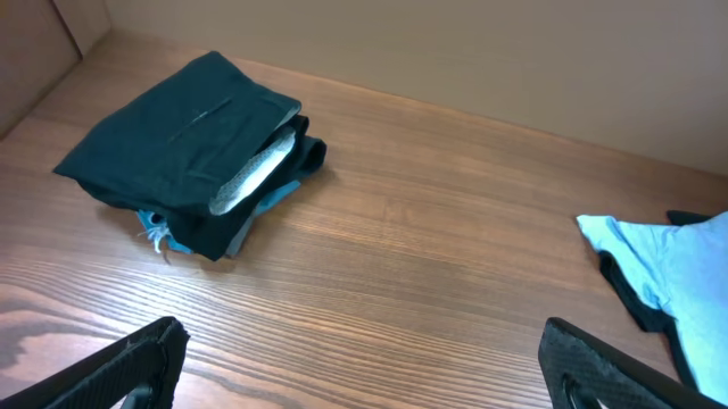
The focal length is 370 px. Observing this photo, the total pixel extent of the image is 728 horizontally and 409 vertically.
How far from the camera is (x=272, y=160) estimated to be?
54.1 centimetres

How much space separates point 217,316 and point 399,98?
56.3 centimetres

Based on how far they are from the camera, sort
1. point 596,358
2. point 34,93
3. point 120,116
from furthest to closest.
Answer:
point 34,93 > point 120,116 > point 596,358

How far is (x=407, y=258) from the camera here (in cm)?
59.6

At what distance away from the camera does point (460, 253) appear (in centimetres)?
61.8

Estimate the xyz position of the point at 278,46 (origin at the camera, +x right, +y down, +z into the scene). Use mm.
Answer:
(-178, -326, 749)

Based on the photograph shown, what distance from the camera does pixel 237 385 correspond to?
455 millimetres

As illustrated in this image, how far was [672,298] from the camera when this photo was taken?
633 mm

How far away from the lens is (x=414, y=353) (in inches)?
20.30

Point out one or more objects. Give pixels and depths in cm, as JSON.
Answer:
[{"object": "plain pale beige wall", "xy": [512, 57], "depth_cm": 69.7}, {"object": "brown side panel", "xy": [34, 46], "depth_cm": 60.0}, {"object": "dark cloth", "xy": [635, 299], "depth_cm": 62.0}]

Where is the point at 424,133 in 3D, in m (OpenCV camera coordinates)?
(0.122, -0.149, 0.758)

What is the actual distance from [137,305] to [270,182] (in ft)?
0.783

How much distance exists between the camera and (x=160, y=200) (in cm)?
43.3

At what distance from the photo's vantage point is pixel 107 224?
21.03 inches

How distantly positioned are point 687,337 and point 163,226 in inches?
32.66

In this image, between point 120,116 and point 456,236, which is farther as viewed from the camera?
point 456,236

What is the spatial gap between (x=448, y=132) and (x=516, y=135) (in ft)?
0.533

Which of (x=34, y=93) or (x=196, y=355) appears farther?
(x=34, y=93)
